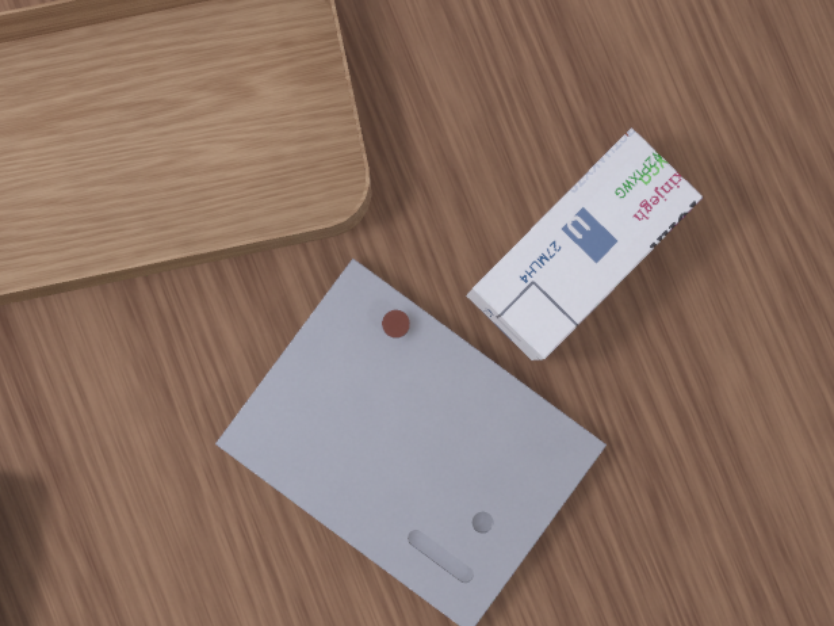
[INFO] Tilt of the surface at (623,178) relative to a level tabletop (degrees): 0
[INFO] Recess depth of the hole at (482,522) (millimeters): 5
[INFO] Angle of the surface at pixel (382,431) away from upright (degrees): 90
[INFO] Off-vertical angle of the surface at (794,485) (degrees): 90
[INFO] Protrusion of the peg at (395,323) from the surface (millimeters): 7
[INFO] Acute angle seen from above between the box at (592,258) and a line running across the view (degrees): 45
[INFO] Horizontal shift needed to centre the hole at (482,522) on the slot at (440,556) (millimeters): 25
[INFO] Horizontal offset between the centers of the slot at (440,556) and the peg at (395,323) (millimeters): 110
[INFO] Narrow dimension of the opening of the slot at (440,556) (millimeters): 8
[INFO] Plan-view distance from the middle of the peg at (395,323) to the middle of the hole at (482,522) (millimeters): 101
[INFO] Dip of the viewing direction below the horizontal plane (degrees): 87
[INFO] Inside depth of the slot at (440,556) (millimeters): 3
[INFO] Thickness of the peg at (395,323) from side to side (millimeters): 13
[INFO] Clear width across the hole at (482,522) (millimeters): 10
